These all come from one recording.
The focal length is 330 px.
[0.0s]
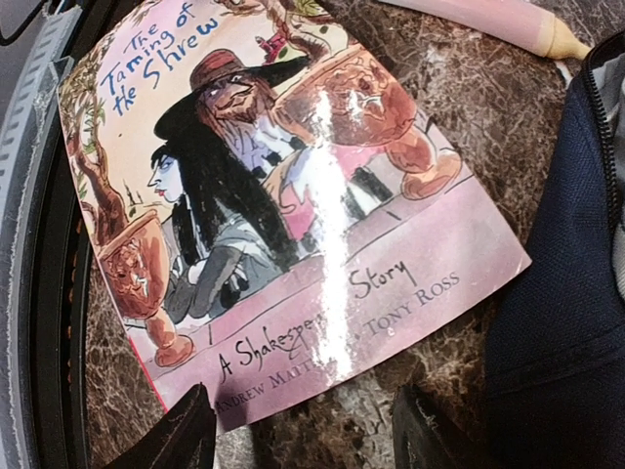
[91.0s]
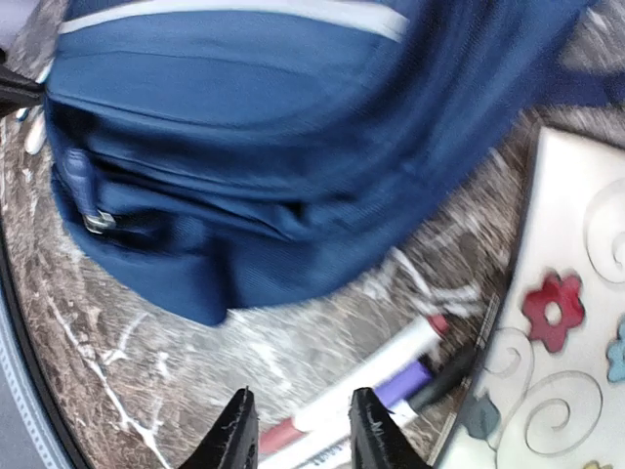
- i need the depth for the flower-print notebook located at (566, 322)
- approx. 118 millimeters
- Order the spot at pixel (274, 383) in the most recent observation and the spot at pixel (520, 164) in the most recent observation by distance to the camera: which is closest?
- the spot at pixel (520, 164) in the most recent observation
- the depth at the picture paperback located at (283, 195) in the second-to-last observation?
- approx. 99 millimeters
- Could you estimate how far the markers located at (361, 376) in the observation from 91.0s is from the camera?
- approx. 152 millimeters
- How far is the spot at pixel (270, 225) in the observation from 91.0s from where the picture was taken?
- approx. 128 millimeters
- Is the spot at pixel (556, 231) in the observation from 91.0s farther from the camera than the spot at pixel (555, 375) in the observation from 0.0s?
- yes
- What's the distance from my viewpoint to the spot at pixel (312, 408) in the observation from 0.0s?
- approx. 101 millimeters
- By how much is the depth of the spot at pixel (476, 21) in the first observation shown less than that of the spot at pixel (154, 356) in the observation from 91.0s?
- 97 millimeters
